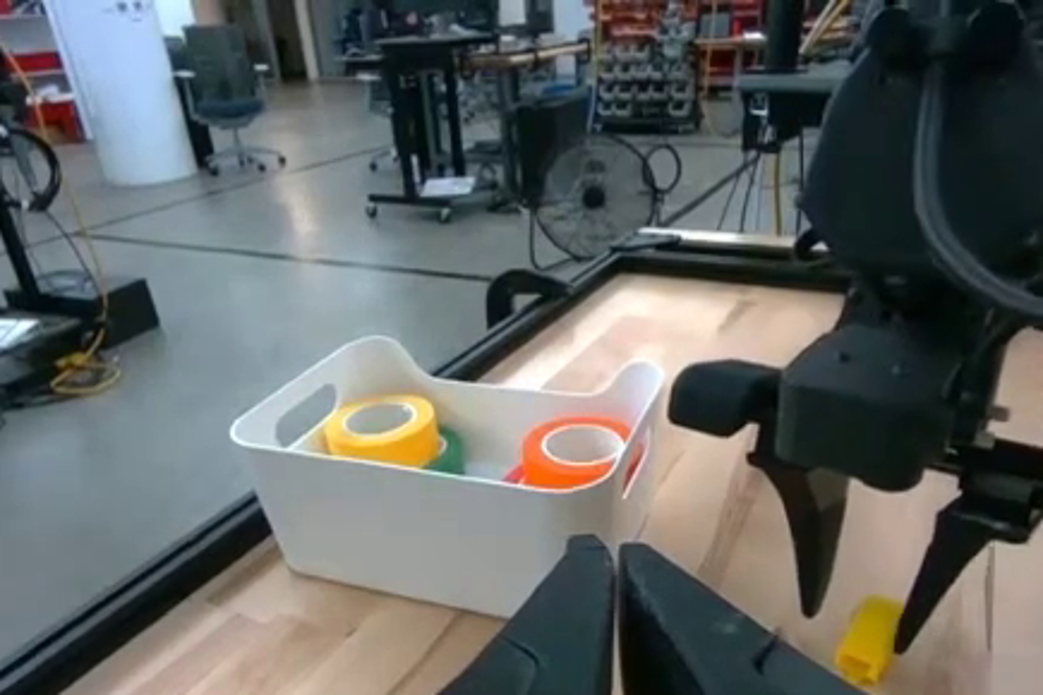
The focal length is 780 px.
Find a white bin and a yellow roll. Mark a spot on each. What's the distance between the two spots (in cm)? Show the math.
White bin: at (451, 540), depth: about 34.7 cm
Yellow roll: at (382, 430), depth: about 44.5 cm
Offset across the image: about 7.2 cm
Depth offset = 44.5 - 34.7 = 9.8 cm
Distance = sqrt(offset across the image^2 + depth offset^2) = sqrt(7.2^2 + 9.8^2) = 12.2 cm
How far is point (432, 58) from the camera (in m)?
3.95
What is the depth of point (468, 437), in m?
0.47
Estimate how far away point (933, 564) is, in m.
0.30
